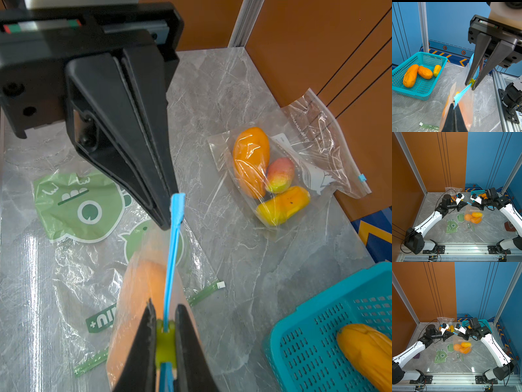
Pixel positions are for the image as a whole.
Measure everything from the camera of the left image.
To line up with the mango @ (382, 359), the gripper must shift right.
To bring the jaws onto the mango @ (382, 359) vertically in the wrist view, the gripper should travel 26.3cm down.
